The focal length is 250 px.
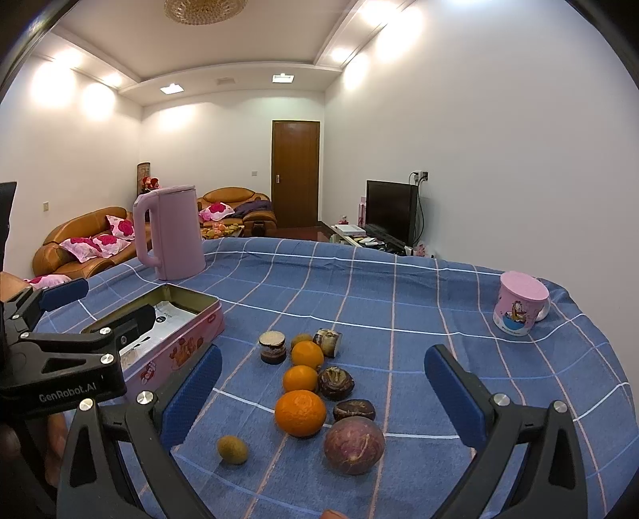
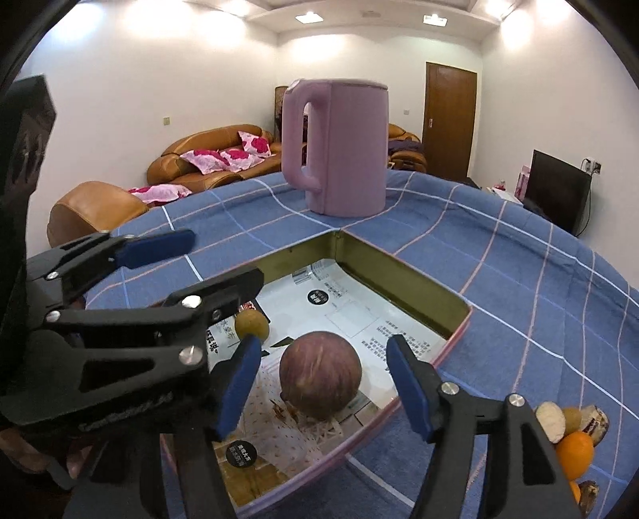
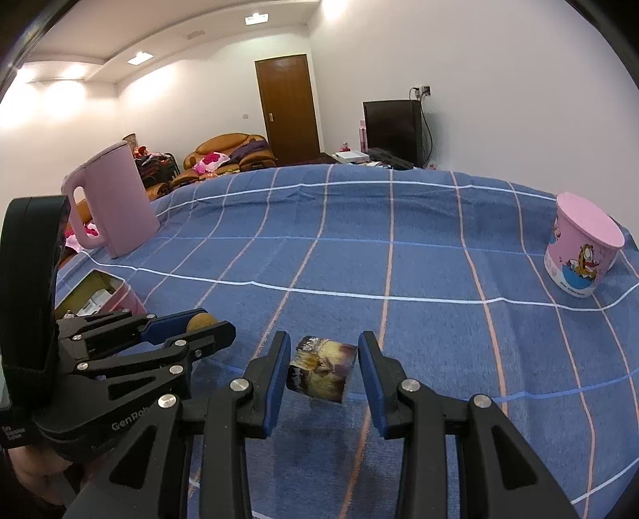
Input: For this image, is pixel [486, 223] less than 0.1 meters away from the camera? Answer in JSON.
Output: {"estimate": false}
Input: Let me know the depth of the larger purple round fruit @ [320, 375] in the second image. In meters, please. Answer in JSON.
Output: {"estimate_m": 0.11}
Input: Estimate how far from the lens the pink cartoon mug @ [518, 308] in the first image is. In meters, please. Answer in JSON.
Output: {"estimate_m": 0.30}
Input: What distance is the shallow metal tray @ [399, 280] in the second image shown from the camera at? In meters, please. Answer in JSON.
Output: {"estimate_m": 0.20}
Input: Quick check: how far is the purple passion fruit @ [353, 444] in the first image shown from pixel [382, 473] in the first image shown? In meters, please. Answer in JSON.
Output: {"estimate_m": 0.05}
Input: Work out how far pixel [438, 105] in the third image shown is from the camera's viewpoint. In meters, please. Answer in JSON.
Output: {"estimate_m": 1.09}
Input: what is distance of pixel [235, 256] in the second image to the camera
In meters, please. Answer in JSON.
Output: {"estimate_m": 0.28}
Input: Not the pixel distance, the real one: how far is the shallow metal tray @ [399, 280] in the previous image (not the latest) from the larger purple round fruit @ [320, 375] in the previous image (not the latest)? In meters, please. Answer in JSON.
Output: {"estimate_m": 0.12}
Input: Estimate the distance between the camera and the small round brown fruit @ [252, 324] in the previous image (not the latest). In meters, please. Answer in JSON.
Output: {"estimate_m": 0.17}
